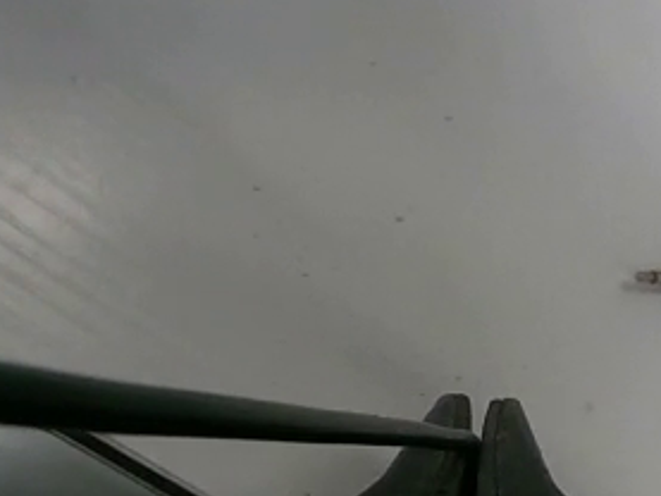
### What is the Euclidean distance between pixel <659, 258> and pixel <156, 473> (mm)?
126 mm

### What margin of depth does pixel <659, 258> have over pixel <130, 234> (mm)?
36 mm

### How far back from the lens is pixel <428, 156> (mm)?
207 mm

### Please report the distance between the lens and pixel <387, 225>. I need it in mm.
202 mm

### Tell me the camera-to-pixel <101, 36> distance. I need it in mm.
190 mm

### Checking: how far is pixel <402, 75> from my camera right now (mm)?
208 mm

